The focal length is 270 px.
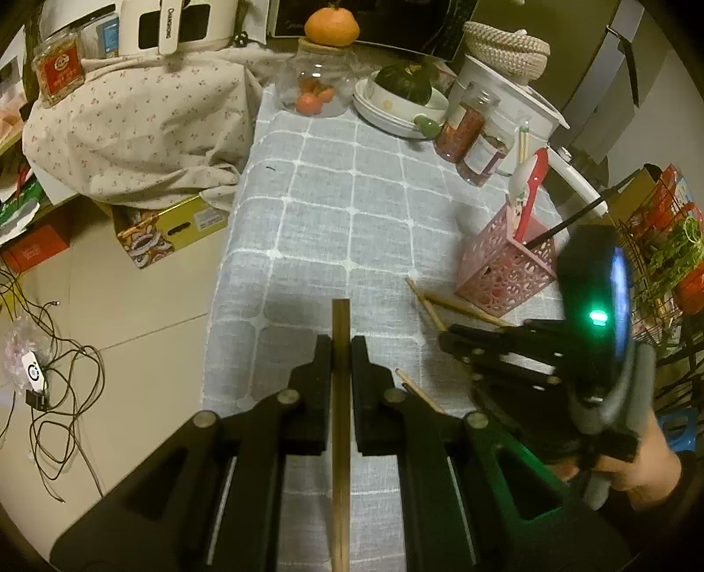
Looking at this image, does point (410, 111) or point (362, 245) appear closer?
point (362, 245)

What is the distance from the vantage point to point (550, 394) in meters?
0.10

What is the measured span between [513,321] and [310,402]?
28.6cm

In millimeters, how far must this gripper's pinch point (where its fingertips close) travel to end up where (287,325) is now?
98

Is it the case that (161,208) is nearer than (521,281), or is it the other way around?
(521,281)

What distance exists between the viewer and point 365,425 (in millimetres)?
71

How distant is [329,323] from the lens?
0.746 feet

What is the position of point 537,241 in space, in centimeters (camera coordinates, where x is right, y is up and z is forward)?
(21.0, 3.8, 23.1)

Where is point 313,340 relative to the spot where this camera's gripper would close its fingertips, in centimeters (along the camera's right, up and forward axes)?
(-2.2, -1.8, 8.6)

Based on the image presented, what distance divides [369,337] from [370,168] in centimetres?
22.6

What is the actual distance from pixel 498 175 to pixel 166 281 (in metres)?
0.73

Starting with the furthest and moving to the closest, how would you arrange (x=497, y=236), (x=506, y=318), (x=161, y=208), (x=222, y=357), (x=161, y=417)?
(x=161, y=208), (x=161, y=417), (x=506, y=318), (x=497, y=236), (x=222, y=357)

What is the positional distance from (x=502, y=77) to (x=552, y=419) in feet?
1.52

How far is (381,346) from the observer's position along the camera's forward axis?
0.744 feet

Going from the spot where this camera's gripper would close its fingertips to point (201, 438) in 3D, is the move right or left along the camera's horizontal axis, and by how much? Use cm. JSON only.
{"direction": "left", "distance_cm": 3.7}

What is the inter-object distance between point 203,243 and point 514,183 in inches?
24.23

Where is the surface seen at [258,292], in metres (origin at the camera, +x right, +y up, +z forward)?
(-0.070, -0.014, 0.227)

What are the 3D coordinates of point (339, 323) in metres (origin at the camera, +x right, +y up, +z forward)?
(-0.001, -0.021, 0.120)

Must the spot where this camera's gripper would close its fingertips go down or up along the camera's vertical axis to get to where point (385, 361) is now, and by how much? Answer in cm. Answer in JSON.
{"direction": "down", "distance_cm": 3.7}

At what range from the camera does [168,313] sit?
1.597ft

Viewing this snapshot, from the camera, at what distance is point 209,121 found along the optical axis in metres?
0.40

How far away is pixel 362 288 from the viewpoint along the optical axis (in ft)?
0.82

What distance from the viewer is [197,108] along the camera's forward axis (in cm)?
34.8

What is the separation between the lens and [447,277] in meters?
0.28

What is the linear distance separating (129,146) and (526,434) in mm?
600

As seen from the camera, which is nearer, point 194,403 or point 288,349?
point 288,349

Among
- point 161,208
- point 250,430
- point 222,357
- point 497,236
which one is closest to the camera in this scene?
point 250,430
